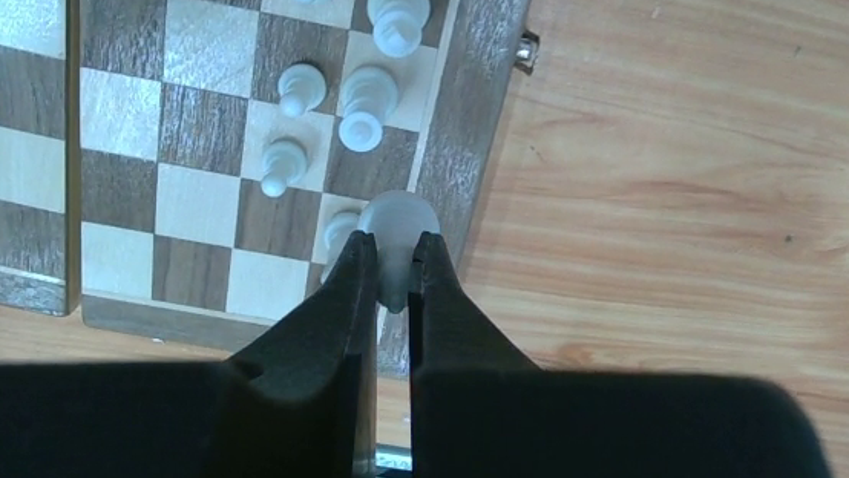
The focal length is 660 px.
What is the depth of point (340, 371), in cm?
7.2
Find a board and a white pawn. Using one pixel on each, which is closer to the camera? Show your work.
Board: at (203, 262), depth ≈ 25.4 cm
White pawn: at (370, 89), depth ≈ 21.7 cm
Depths: 21.7 < 25.4
Closer to the camera: white pawn
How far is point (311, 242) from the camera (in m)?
0.250
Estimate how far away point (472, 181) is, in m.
0.239
